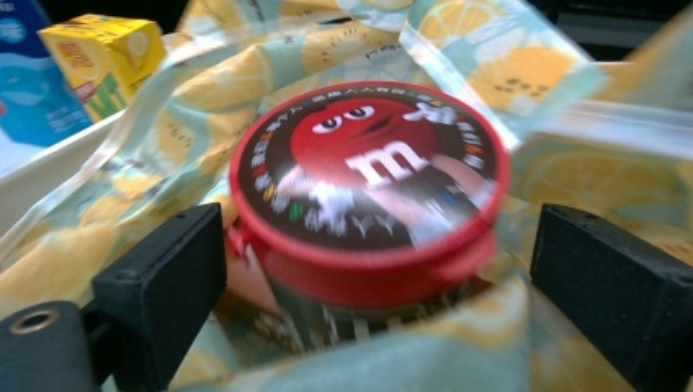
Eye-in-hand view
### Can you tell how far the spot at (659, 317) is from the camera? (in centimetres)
Depth: 6.1 cm.

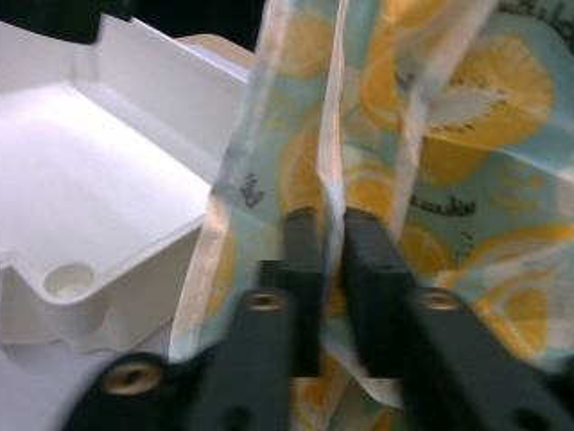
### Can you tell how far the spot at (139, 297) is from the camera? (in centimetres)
Depth: 18.1 cm.

